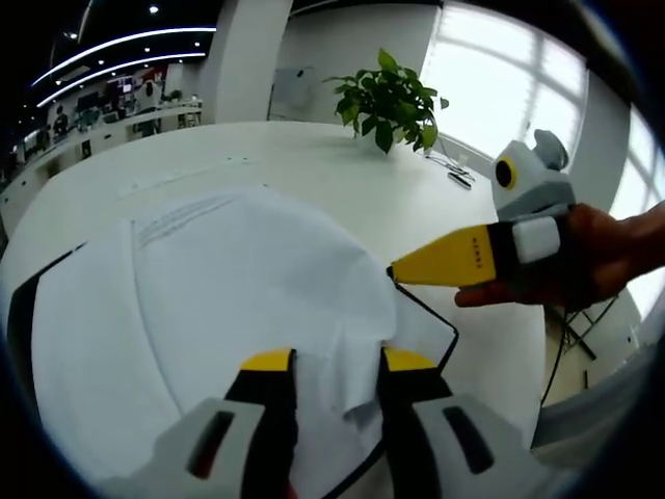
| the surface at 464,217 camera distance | 41.1cm. |
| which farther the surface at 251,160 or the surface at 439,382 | The surface at 251,160. |
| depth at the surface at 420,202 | 40.3cm. |
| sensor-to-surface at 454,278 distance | 11.2cm. |
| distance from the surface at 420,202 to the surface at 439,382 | 38.3cm. |
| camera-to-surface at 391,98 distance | 55.3cm. |
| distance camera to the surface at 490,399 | 11.5cm. |
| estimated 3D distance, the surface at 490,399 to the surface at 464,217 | 38.4cm. |
